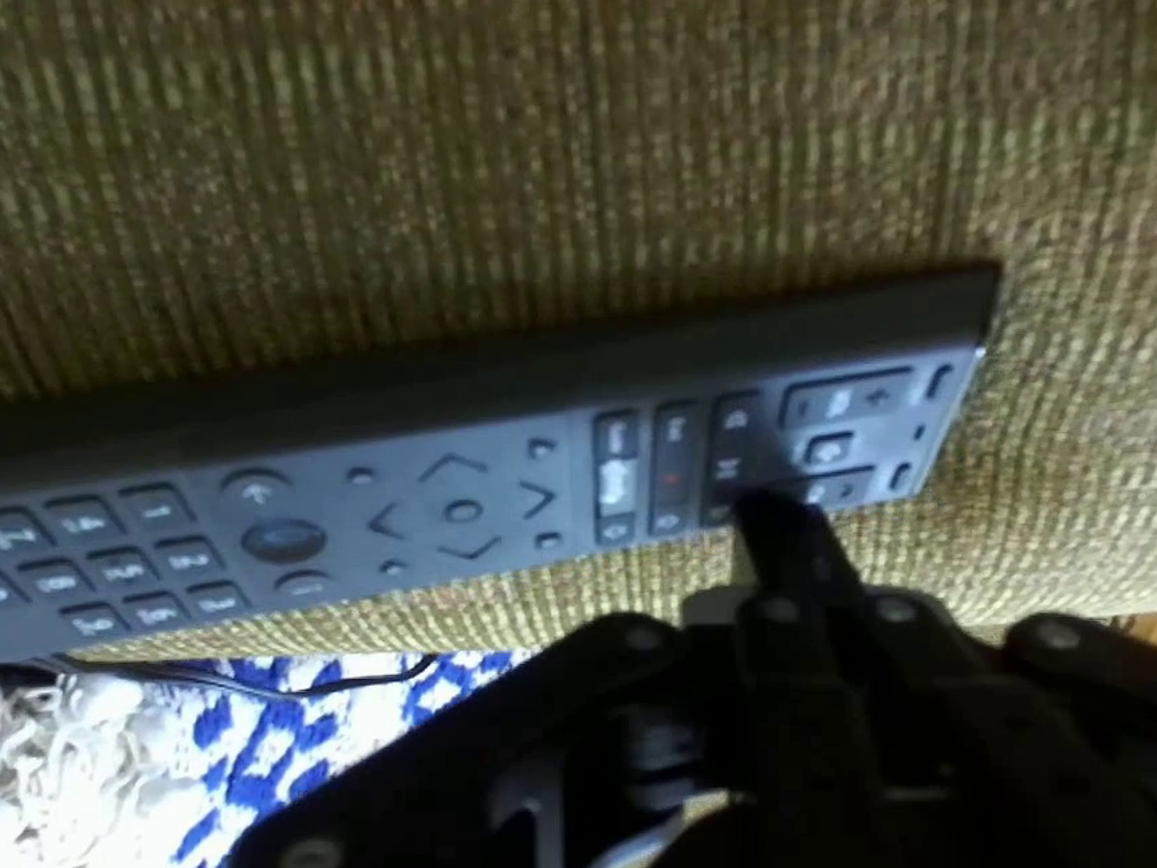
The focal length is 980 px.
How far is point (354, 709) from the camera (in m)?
0.37
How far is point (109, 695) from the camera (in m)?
0.24
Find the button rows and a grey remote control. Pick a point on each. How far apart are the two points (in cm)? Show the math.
Button rows: at (673, 446), depth ~ 15.0 cm
Grey remote control: at (425, 503), depth ~ 14.8 cm
Gap in the image plane ~ 3.9 cm
Depth gap = 15.0 - 14.8 = 0.2 cm
Total distance = sqrt(gap in the image plane**2 + depth gap**2) = sqrt(3.9**2 + 0.2**2) = 3.9 cm
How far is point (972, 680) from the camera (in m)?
0.10
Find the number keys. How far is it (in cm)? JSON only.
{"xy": [119, 566], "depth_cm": 14.3}
